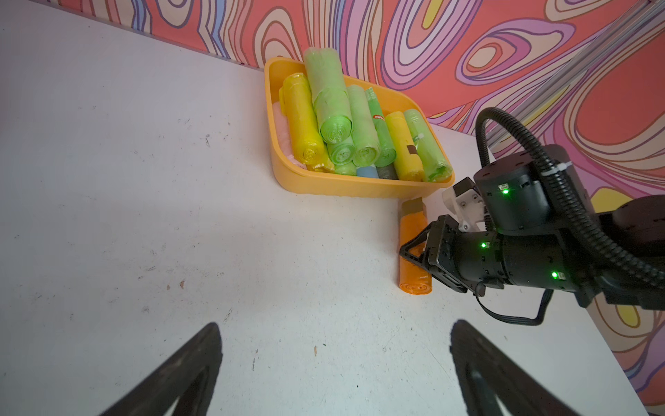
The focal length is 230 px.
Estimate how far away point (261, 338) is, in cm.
25.5
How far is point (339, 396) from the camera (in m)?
0.257
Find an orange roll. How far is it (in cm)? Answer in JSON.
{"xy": [414, 278], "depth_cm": 33.9}
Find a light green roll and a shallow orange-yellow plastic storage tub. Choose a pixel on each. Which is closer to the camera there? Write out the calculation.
Light green roll: pixel (435, 163), depth: about 40.4 cm
Shallow orange-yellow plastic storage tub: pixel (301, 181), depth: about 31.1 cm
Depths: 31.1 < 40.4
Closer: shallow orange-yellow plastic storage tub
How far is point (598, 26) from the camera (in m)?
0.569
